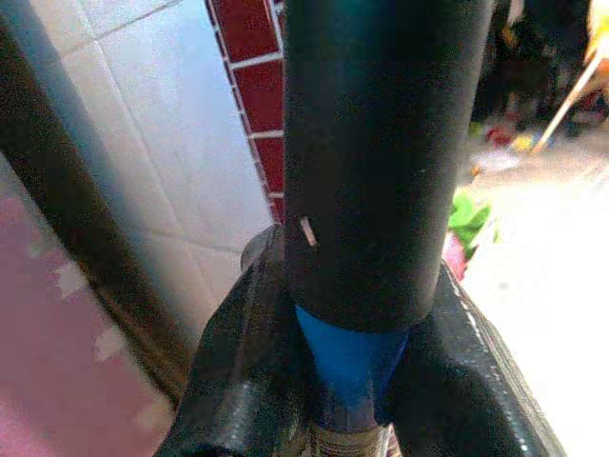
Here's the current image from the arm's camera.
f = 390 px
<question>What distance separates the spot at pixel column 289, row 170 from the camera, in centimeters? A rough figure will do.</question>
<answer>It's about 6 centimeters away.</answer>
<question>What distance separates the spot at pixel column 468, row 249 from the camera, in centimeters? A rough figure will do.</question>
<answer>Maybe 83 centimeters.</answer>
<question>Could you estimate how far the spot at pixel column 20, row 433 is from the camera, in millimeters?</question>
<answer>424 millimeters or so.</answer>
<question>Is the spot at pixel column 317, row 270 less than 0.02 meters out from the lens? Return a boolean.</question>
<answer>false</answer>
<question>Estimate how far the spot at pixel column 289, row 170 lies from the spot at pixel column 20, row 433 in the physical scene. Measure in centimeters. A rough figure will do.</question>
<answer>53 centimeters</answer>
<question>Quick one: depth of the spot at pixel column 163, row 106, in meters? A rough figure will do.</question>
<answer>Looks like 0.31 meters.</answer>
